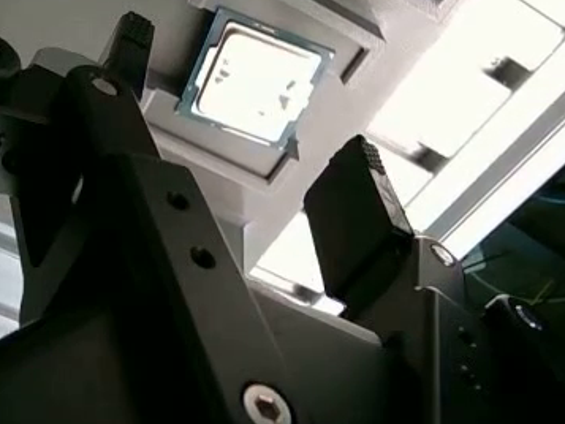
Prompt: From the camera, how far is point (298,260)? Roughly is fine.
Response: About 0.26 m

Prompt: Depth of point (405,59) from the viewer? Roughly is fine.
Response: About 0.20 m

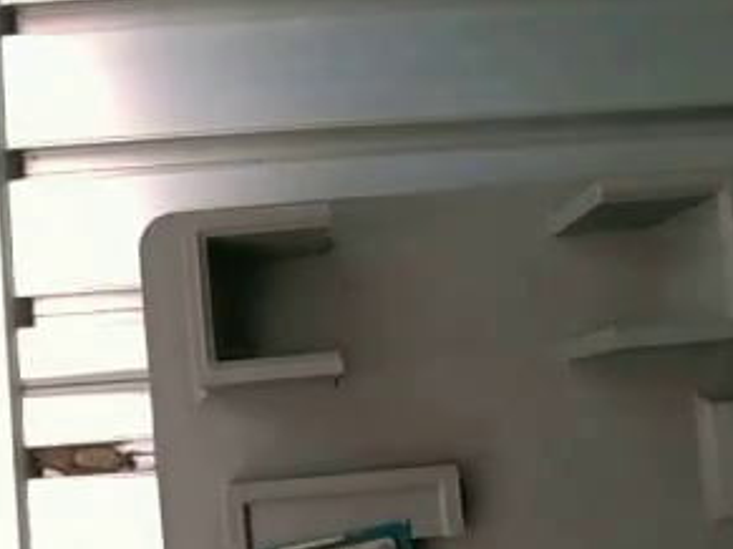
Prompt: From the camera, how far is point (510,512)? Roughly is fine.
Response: About 0.26 m

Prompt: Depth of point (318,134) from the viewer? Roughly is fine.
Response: About 0.27 m

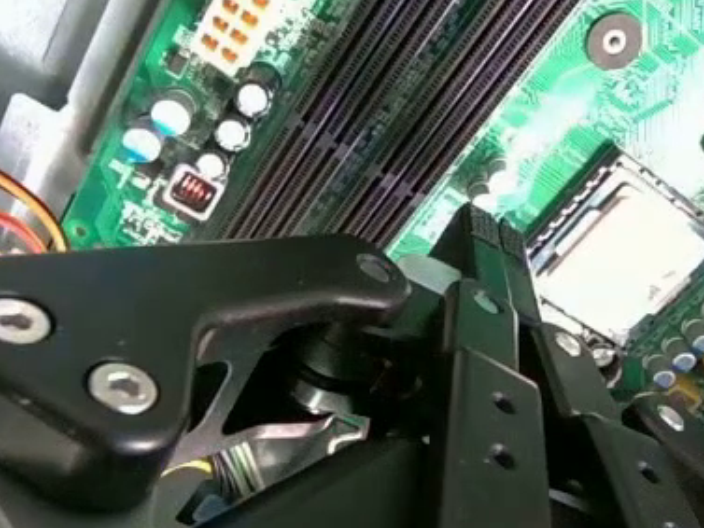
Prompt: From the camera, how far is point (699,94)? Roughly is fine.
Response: About 0.16 m

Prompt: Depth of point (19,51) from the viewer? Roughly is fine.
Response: About 0.18 m

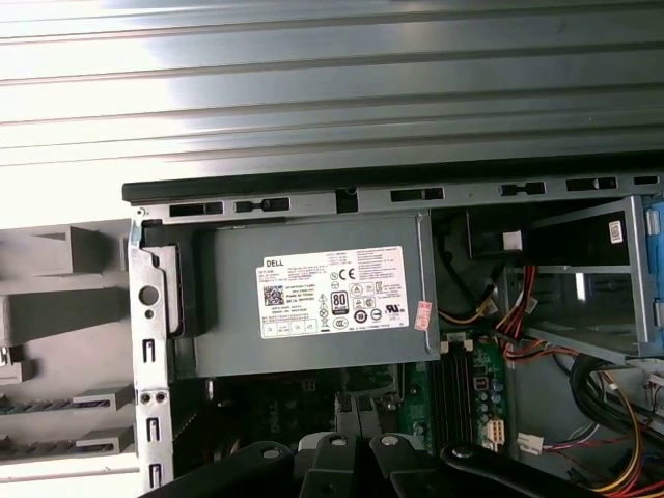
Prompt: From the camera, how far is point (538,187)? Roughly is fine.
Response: About 0.21 m

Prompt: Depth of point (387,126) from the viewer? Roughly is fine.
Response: About 0.38 m

